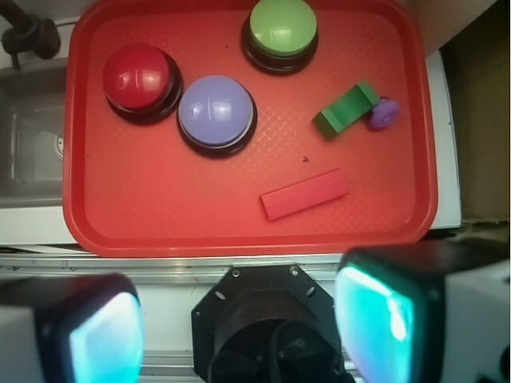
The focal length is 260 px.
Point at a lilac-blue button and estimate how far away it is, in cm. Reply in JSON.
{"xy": [216, 114], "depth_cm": 26.1}
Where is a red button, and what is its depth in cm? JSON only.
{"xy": [140, 78], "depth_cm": 26.4}
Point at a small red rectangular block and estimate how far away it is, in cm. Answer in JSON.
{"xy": [303, 194], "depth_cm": 27.9}
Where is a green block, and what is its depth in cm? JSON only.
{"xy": [345, 108], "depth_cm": 27.5}
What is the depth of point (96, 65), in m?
0.296
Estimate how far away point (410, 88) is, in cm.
29.5
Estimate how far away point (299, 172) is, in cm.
29.2
